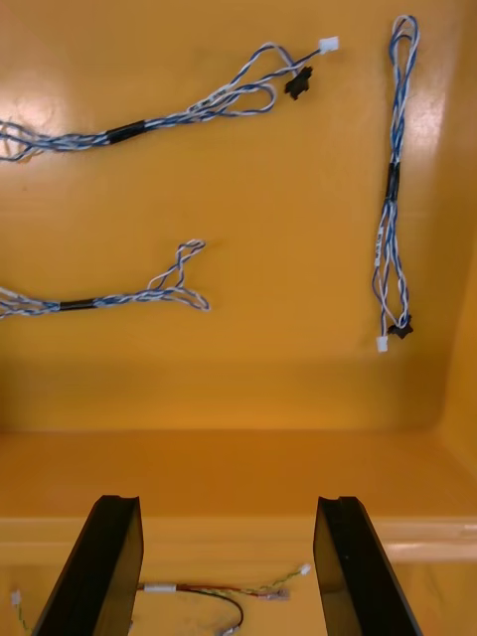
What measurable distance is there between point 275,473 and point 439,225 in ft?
0.525

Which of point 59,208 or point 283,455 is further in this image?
point 283,455

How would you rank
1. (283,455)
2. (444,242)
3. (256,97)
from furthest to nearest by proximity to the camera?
(283,455) → (444,242) → (256,97)

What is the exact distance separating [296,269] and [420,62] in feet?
0.367

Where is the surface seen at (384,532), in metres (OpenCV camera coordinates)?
(0.075, 0.105, 0.190)

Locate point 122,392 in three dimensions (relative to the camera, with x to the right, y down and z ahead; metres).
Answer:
(-0.065, 0.045, 0.237)

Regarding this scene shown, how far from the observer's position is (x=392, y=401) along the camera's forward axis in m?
0.241

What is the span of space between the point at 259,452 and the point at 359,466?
0.057 meters

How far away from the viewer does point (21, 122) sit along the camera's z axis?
7.43 inches

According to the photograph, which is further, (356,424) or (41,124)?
(356,424)

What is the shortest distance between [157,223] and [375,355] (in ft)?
0.474

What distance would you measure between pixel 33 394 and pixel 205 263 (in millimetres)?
133

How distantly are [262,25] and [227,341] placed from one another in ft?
0.511

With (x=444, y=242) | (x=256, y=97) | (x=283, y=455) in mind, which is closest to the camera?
(x=256, y=97)

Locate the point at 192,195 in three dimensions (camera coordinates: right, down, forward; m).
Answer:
(-0.019, -0.062, 0.200)

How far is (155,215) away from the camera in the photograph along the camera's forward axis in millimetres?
203

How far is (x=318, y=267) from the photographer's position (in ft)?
0.697

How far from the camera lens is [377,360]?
9.11 inches

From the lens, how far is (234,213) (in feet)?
0.666

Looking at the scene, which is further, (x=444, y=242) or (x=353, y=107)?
(x=444, y=242)

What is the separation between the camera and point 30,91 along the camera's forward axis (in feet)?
0.605

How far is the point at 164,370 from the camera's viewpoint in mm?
232

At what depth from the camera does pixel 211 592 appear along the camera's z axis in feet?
0.952
